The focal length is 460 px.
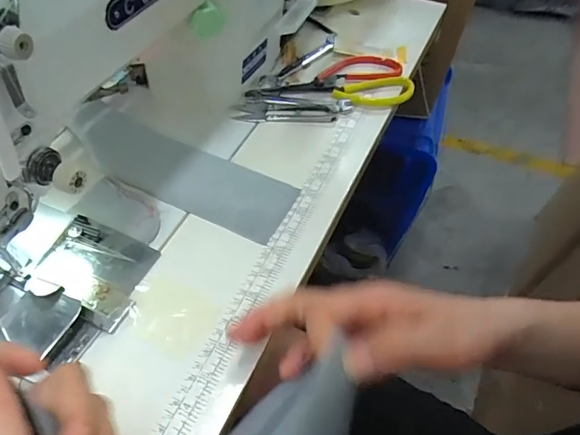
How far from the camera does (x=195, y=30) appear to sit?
1.366 ft

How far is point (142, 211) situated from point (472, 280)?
1.036 metres

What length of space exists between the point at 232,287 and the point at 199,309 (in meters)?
0.033

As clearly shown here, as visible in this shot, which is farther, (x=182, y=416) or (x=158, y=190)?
(x=158, y=190)

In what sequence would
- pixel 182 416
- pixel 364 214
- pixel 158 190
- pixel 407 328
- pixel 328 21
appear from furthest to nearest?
pixel 364 214 → pixel 328 21 → pixel 158 190 → pixel 182 416 → pixel 407 328

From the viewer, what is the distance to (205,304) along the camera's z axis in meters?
0.365

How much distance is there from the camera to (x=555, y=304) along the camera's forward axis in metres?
0.362

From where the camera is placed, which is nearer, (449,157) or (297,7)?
(297,7)

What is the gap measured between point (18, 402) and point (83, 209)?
0.259 meters

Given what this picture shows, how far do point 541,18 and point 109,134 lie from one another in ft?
6.209

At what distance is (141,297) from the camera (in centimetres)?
35.9

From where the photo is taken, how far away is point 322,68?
575mm

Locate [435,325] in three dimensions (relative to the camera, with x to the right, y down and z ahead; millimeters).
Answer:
(85, 65, 288)

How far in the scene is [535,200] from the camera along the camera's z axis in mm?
1489

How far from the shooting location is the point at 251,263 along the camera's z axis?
1.297 feet

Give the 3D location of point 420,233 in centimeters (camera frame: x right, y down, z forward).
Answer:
(35.5, 4.8, 136.5)

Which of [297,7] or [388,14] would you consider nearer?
[297,7]

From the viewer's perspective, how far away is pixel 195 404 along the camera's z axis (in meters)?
0.314

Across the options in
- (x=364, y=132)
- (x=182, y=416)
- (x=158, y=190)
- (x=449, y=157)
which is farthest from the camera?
(x=449, y=157)

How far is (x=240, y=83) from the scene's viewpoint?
53.0 cm

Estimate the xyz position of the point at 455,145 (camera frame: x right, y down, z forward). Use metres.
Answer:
(0.484, -0.211, 1.489)

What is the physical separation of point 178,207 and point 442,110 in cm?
64.6

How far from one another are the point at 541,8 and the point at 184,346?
1.993m
